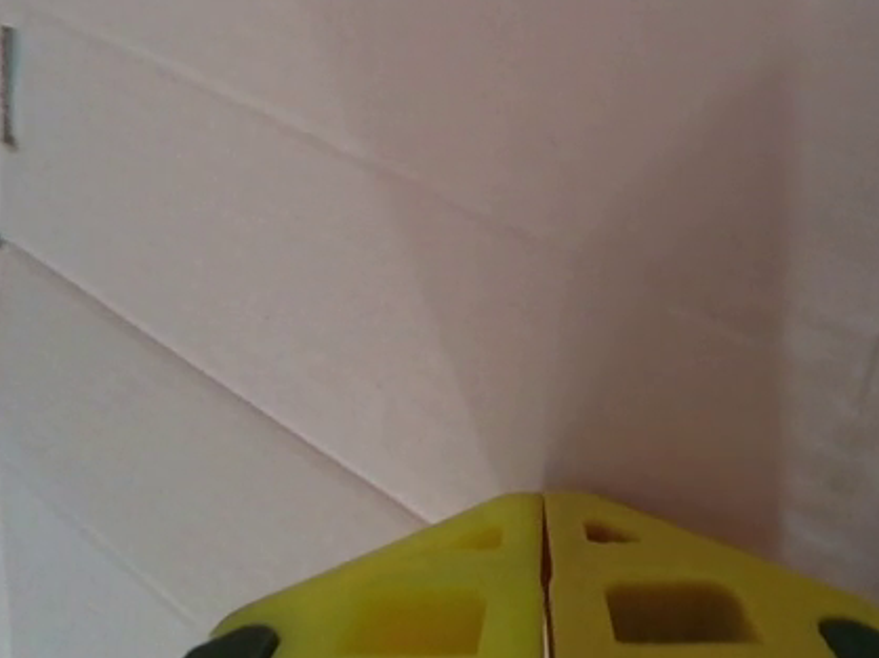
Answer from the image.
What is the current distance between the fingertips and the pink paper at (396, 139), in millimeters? It's 48 millimeters.
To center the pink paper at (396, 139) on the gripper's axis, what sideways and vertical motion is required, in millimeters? You'd move 17 millimeters to the left and 40 millimeters up.
